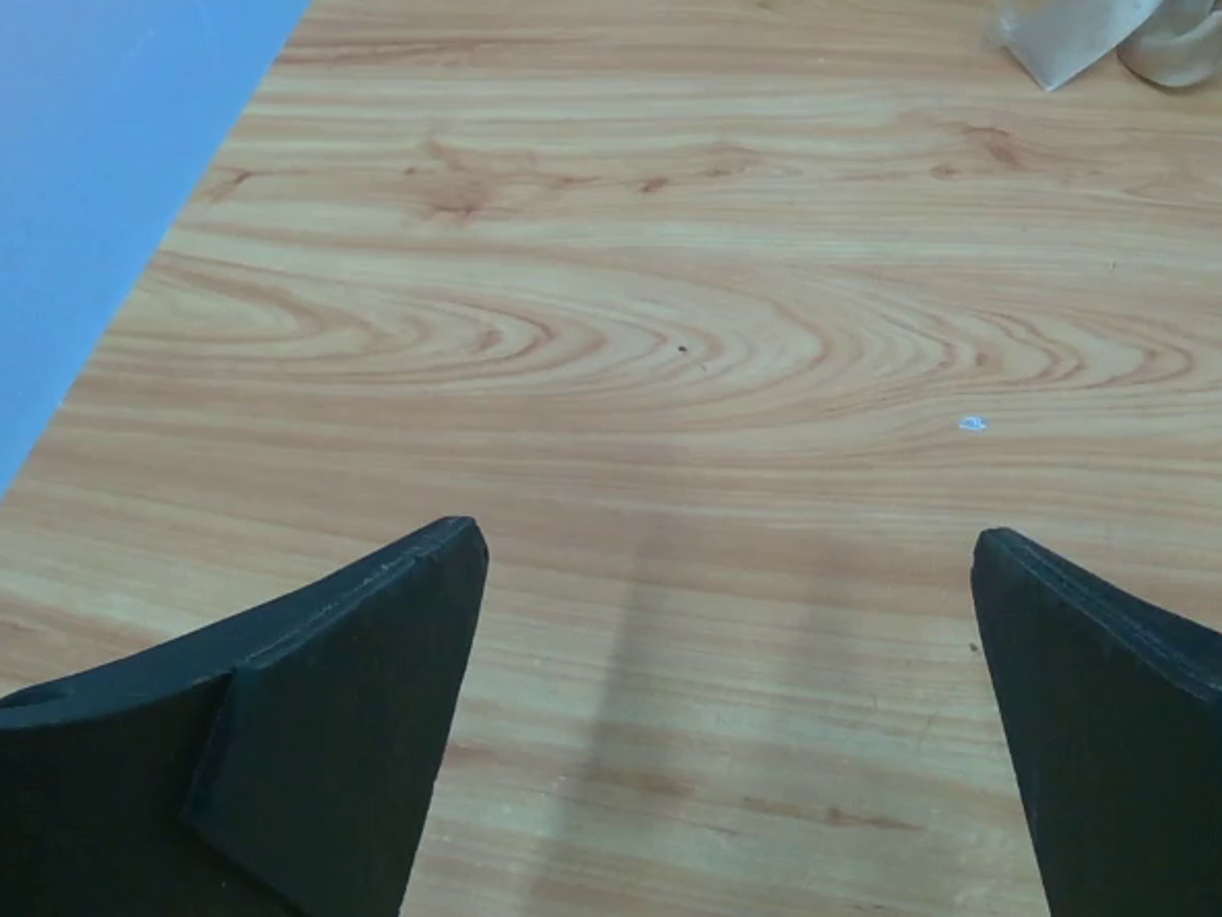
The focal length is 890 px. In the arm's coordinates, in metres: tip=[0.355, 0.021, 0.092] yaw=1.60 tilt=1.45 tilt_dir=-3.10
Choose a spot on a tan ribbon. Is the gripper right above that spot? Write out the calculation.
Tan ribbon: pixel (1132, 7)
Going straight down, the gripper lands at: (759, 684)
Error right in the picture ≈ 0.132 m
Error up in the picture ≈ 0.221 m
Picture right, in the arm's axes = (cos(yaw), sin(yaw)) = (cos(1.60), sin(1.60)) = (-0.029, 1.000)
Picture up, in the arm's axes = (-sin(yaw), cos(yaw)) = (-1.000, -0.029)
Move = error right * picture right + error up * picture up = 0.132 * (-0.029, 1.000) + 0.221 * (-1.000, -0.029) = (-0.225, 0.126) m
Goal = tip + move = (0.355, 0.021) + (-0.225, 0.126) = (0.130, 0.147) m
Distance to move = sqrt((-0.225)^2 + 0.126^2) = 0.258 m
Lined up (within 0.02 m)? 0.258 >= 0.02, so no
